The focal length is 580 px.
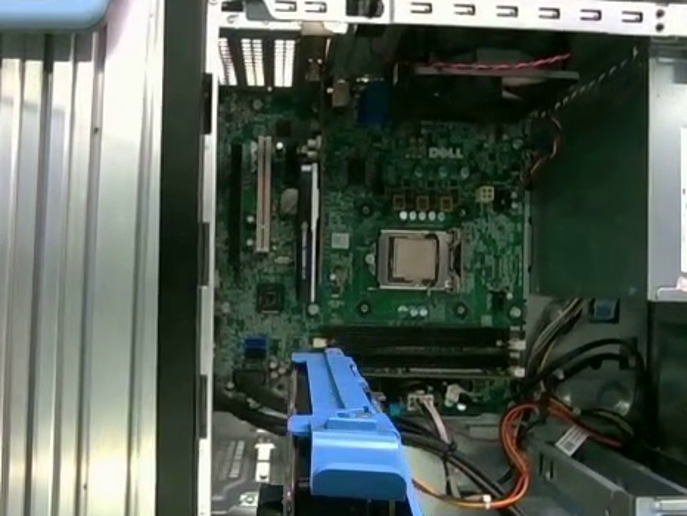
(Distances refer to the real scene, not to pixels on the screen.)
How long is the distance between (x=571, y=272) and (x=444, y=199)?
0.10 metres

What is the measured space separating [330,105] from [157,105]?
0.446 ft

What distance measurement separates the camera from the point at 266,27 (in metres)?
0.34

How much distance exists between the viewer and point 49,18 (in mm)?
410

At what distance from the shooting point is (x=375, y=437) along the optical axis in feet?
0.39

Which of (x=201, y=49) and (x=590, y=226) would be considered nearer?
(x=201, y=49)

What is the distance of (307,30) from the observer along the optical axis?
31.7 cm

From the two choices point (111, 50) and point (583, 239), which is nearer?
point (583, 239)

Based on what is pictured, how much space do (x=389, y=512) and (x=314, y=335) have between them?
0.33 metres

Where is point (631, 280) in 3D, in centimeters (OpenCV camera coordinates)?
(16.2, 1.3, 33.7)

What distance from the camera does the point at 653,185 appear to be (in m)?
0.33

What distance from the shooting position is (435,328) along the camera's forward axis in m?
0.45

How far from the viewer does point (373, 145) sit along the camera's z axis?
0.45 m

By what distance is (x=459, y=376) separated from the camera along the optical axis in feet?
1.44

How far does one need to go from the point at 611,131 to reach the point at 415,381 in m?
0.21

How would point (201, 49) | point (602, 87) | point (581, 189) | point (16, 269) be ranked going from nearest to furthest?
1. point (201, 49)
2. point (602, 87)
3. point (581, 189)
4. point (16, 269)

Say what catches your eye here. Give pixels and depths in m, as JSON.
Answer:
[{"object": "blue carrier", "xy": [348, 463], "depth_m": 0.108}]

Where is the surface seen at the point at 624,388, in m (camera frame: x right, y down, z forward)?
(0.224, 0.105, 0.476)
